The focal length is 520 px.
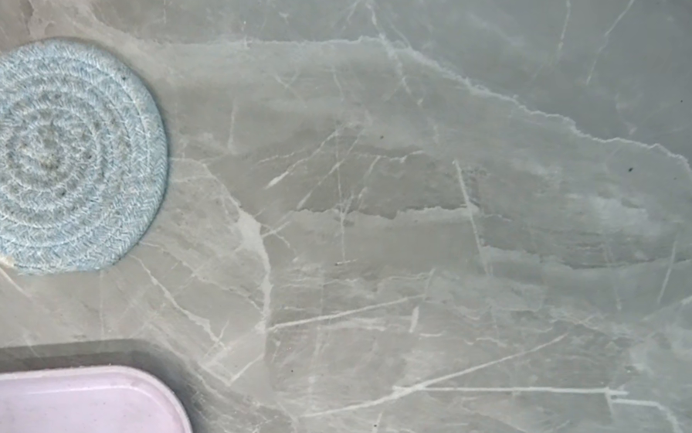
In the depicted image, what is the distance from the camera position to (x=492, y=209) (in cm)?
25.8

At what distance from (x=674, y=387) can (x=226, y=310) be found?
196 mm

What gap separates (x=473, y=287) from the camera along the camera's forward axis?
0.814 feet

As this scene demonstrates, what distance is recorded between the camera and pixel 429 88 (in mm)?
268

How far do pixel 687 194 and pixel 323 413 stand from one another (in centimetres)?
18.7

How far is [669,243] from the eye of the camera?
26.7 centimetres

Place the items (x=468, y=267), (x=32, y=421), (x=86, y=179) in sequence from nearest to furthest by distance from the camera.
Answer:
1. (x=32, y=421)
2. (x=86, y=179)
3. (x=468, y=267)

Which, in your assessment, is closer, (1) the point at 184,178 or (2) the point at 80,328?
(2) the point at 80,328

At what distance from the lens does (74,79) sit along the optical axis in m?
0.235

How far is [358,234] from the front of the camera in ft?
0.805

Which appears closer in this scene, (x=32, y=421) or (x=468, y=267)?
(x=32, y=421)

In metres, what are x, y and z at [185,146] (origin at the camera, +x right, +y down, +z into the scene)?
(-0.076, -0.031, 0.242)

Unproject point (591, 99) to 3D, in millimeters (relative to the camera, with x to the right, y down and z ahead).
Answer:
(108, -47, 279)

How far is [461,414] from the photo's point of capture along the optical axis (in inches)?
9.17

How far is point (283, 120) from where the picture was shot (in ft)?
0.830

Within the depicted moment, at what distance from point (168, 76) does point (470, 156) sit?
0.146 meters

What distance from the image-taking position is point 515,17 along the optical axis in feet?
0.931

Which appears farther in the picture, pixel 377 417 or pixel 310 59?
pixel 310 59

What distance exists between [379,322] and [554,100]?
127mm

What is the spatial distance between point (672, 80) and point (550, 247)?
0.094m

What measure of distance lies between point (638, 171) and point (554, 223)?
45 mm

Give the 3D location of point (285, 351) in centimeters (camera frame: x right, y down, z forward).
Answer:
(-2.8, 5.6, 22.7)

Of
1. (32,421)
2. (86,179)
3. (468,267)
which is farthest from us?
(468,267)
